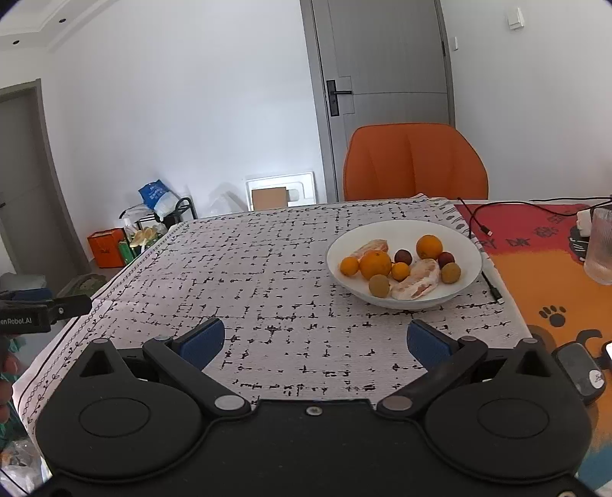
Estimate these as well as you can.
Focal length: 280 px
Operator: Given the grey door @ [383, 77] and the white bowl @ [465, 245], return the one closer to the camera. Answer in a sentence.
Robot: Between the white bowl @ [465, 245] and the grey door @ [383, 77], the nearer to the camera turns out to be the white bowl.
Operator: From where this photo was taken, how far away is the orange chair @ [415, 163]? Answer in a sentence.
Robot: The orange chair @ [415, 163] appears at a camera distance of 85.1 centimetres.
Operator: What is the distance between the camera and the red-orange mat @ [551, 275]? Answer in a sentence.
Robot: The distance from the camera to the red-orange mat @ [551, 275] is 31.9 centimetres.
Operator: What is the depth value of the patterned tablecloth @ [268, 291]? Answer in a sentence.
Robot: The photo places the patterned tablecloth @ [268, 291] at a depth of 38.7 centimetres.
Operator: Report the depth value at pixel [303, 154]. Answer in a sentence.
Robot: The estimated depth of pixel [303, 154] from the camera is 176.8 centimetres.
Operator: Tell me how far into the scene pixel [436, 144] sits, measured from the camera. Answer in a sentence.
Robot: Pixel [436, 144] sits 82.2 centimetres from the camera.
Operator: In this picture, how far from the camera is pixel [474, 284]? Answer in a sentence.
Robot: Relative to the camera, pixel [474, 284] sits at a depth of 33.3 centimetres.
